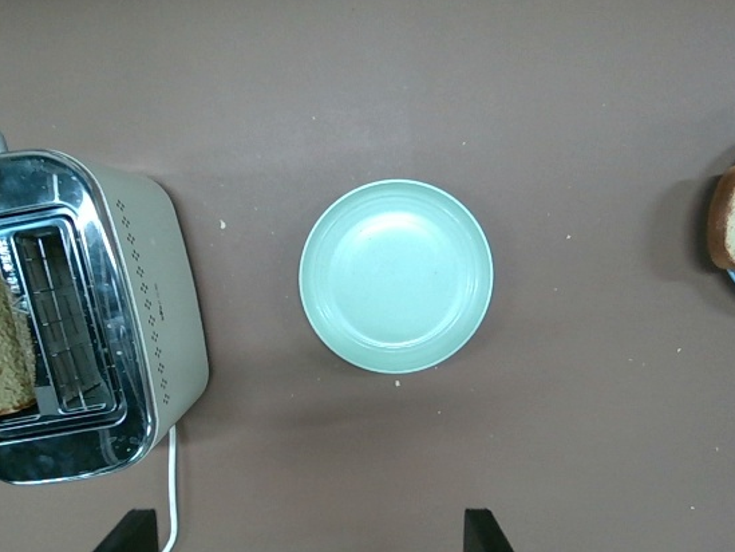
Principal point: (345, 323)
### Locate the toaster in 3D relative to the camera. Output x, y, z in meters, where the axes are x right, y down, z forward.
-0.188, -0.061, 0.366

